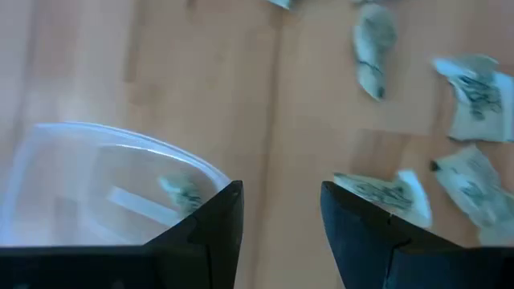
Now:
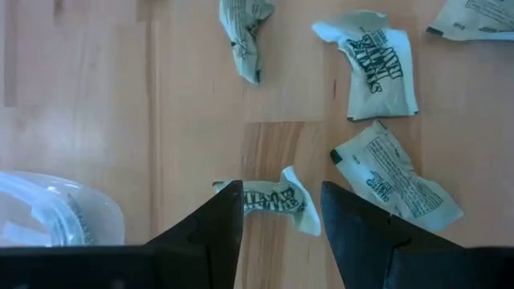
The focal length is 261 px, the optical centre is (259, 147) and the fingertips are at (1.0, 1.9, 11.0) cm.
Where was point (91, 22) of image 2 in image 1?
[222, 23]
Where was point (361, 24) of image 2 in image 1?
[476, 66]
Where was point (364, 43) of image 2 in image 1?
[476, 81]
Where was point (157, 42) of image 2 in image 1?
[285, 48]
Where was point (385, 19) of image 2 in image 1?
[498, 65]
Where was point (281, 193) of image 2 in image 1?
[391, 190]
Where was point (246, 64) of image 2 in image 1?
[372, 82]
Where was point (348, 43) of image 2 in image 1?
[461, 79]
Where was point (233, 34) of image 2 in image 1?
[368, 56]
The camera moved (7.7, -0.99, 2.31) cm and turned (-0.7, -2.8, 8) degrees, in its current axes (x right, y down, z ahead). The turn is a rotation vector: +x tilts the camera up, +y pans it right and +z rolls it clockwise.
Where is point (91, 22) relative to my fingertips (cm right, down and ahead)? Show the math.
In image 1: (222, 23)
Lens distortion: small
With the camera's turn undone = (222, 23) rotated by (0.7, 2.8, -8) degrees = (218, 25)
Shift in x = 218 - 91 = 127 px
Pixels from centre = 218 - 259 = -41 px
Depth = (focal length · move right - pixels from centre · move ahead) / shift = (261 · 7.7 - (-41) · 2.31) / 127 = (2009.7 - (-94.71)) / 127 = 2104.41 / 127 = 16.6 cm
Right of the camera = (x - centre x) · depth / focal length = (91 - 259) · 16.6 / 261 = -10.7 cm
Down from the camera = (y - centre y) · depth / focal length = (22 - 147) · 16.6 / 261 = -8.0 cm
From the fingertips = (right, down, depth) - fingertips = (-10.7, -8.0, 16.6) - (1.0, 1.9, 11.0) = (-11.7, -9.9, 5.6) cm
Would the fingertips close on that exact spot? no
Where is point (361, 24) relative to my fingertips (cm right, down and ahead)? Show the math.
In image 1: (476, 66)
Lens distortion: small
With the camera's turn undone = (476, 66) rotated by (0.7, 2.8, -8) degrees = (485, 27)
Shift in x = 485 - 361 = 124 px
Pixels from centre = 485 - 259 = 226 px
Depth = (focal length · move right - pixels from centre · move ahead) / shift = (261 · 7.7 - 226 · 2.31) / 124 = (2009.7 - 522.06) / 124 = 1487.64 / 124 = 12.0 cm
Right of the camera = (x - centre x) · depth / focal length = (361 - 259) · 12.0 / 261 = 4.7 cm
Down from the camera = (y - centre y) · depth / focal length = (24 - 147) · 12.0 / 261 = -5.7 cm
From the fingertips = (right, down, depth) - fingertips = (4.7, -5.7, 12.0) - (1.0, 1.9, 11.0) = (3.7, -7.6, 1.0) cm
Would the fingertips close on that exact spot? no
